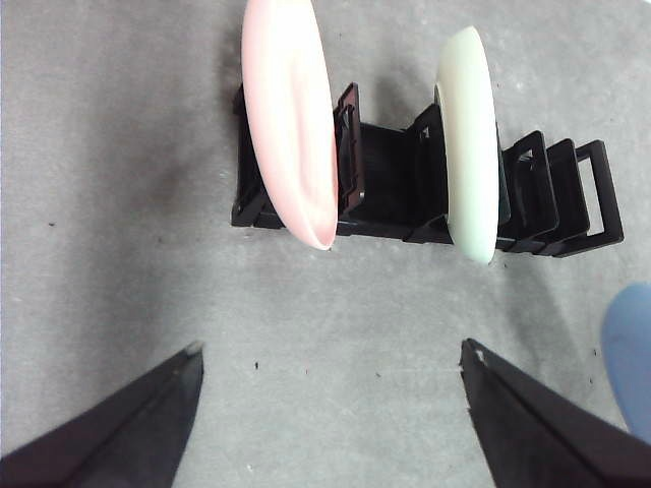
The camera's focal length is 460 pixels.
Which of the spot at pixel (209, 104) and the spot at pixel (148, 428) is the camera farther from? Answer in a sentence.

Of the two, the spot at pixel (209, 104) and the spot at pixel (148, 428), the farther is the spot at pixel (209, 104).

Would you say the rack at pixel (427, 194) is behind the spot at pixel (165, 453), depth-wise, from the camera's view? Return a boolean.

true

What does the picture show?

A black rack holding a pink dish and a pale green dish upright on a grey surface, with a blue object at the right edge and dark gripper fingers at the bottom.

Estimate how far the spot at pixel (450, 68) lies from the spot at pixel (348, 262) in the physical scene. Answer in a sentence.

The actual distance between the spot at pixel (348, 262) and the spot at pixel (450, 68) is close to 7.2 inches.

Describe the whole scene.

A black slotted rack sits on a speckled grey surface, with a pink dish standing toward its left end and a pale green dish standing further right. Part of a smooth blue object is visible at the right edge of the view. Two dark, blurry gripper fingers reach in from the bottom corners, and neither is holding anything.

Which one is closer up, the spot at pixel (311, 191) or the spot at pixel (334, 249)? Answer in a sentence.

Between the spot at pixel (311, 191) and the spot at pixel (334, 249), the one more in the foreground is the spot at pixel (311, 191).

